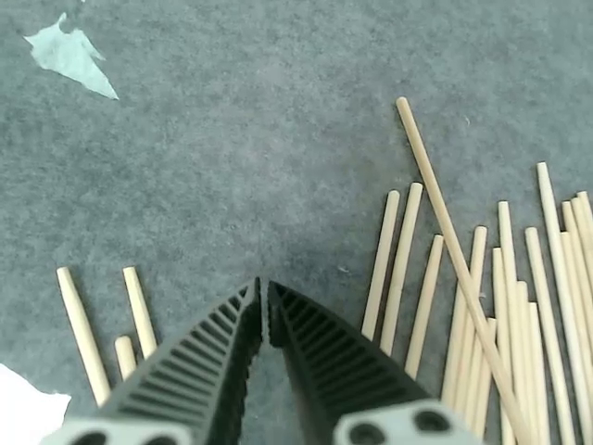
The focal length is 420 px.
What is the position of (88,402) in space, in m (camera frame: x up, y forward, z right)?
(-0.068, 0.160, -0.079)

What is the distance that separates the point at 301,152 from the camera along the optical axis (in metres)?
0.20

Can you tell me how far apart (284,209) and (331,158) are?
0.04 m

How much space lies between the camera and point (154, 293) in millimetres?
172

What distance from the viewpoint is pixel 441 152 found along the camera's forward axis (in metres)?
0.22

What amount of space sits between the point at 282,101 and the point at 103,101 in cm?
7.9

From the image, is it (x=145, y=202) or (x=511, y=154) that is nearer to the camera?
(x=145, y=202)

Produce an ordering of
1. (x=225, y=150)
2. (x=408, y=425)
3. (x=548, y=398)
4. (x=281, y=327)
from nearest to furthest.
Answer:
(x=408, y=425), (x=281, y=327), (x=225, y=150), (x=548, y=398)

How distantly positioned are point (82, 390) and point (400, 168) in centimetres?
17.0

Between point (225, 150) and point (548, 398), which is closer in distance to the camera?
point (225, 150)

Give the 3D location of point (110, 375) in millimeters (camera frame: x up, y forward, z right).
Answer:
(-59, 164, -72)

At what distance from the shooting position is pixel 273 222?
0.19 metres

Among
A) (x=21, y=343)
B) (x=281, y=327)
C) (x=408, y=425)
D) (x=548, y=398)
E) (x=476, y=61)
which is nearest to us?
(x=408, y=425)

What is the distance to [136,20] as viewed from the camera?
18.9cm

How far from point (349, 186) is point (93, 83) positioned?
0.12 metres

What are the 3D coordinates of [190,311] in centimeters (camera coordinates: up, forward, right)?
(-3.7, 17.5, -4.4)

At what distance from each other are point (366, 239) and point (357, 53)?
0.316 feet

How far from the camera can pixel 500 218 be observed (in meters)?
0.22

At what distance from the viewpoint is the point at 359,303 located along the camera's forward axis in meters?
0.19

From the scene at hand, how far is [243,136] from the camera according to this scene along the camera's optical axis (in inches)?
7.59

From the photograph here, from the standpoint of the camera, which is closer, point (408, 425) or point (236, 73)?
point (408, 425)

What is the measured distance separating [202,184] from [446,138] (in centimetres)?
12.8

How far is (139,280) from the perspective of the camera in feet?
0.56
